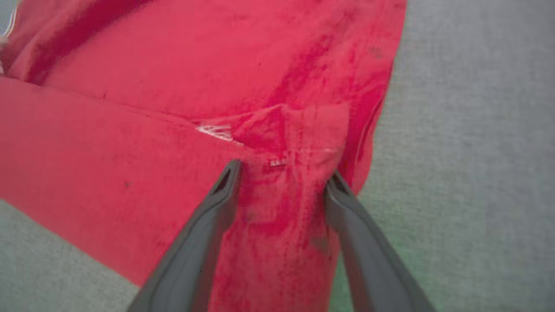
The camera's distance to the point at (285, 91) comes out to 12.4 centimetres.
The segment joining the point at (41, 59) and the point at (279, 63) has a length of 21.4 centimetres.
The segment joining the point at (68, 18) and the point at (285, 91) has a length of 20.1 centimetres.
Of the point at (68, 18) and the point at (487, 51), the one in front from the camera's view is the point at (487, 51).
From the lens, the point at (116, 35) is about 17.8 centimetres away.
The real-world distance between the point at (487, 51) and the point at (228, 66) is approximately 16.0 centimetres.
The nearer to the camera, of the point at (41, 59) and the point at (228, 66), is the point at (228, 66).
